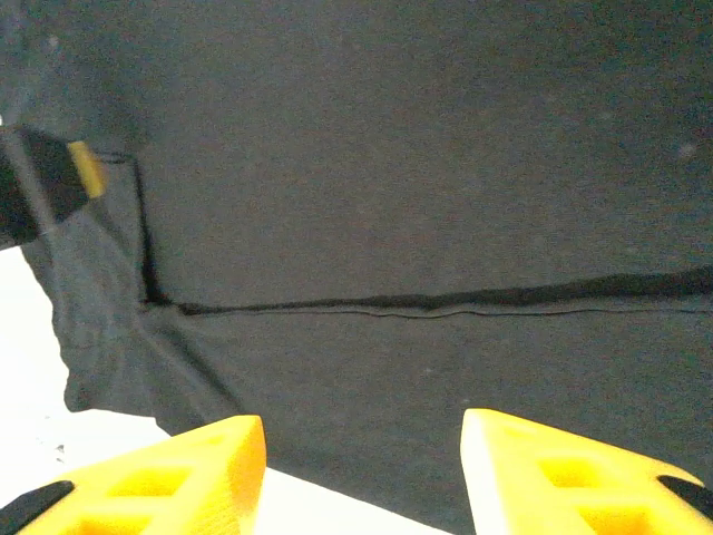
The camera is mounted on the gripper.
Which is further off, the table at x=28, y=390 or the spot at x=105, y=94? Farther: the table at x=28, y=390
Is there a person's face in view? No, there is no face in view.
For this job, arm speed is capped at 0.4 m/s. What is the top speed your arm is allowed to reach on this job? Your arm may move at up to 0.4 m/s.
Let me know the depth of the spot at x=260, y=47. It's about 22.6 cm away.
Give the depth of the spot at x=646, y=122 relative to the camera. Depth: 13.7 cm.
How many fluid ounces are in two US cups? Two US cups hold 16 US fluid ounces.
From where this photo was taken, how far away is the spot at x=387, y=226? Maybe 20.6 cm.
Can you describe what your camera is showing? A dark, folded piece of cloth lies on a bright white surface, with two yellow gripper fingers at the bottom edge and a black object with a yellow band at the left.
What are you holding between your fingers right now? Nothing, the fingers are apart.
